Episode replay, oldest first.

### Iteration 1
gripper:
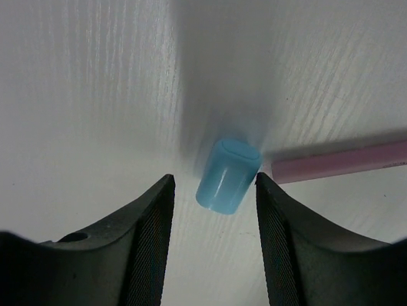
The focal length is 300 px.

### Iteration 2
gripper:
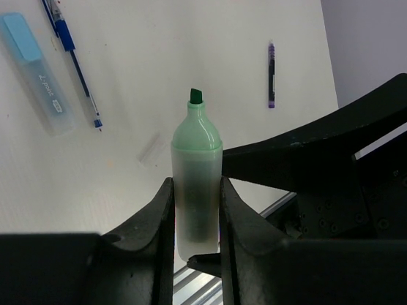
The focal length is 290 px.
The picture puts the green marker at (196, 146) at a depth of 12.4 cm.
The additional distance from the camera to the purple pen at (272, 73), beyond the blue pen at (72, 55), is 21.4 cm.
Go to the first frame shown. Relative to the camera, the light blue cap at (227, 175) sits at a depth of 14.6 cm.
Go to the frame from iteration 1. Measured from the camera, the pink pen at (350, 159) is 14.2 cm away.
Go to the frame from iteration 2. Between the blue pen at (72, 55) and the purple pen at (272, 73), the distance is 33.7 cm.
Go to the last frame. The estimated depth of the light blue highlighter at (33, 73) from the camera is 26.5 cm.
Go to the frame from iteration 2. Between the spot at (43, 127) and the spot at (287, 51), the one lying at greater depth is the spot at (287, 51).
